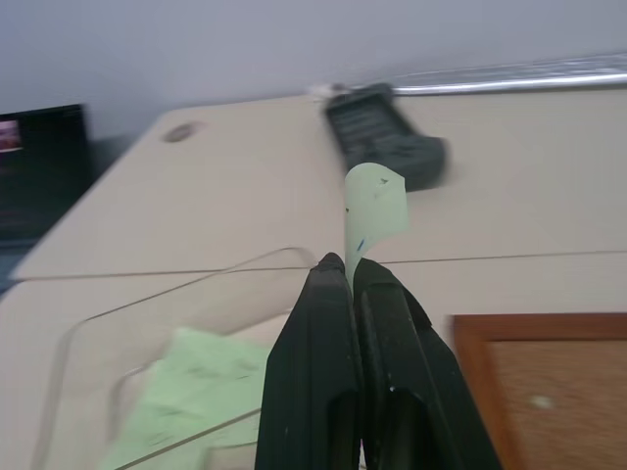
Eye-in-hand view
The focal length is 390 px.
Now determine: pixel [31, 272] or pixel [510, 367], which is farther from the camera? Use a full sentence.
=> Of pixel [31, 272] and pixel [510, 367], the more remote from the camera is pixel [31, 272].
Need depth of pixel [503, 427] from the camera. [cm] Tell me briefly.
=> By my estimate, pixel [503, 427] is 18.3 cm from the camera.
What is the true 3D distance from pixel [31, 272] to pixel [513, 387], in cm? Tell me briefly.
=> The distance of pixel [31, 272] from pixel [513, 387] is about 43.3 cm.
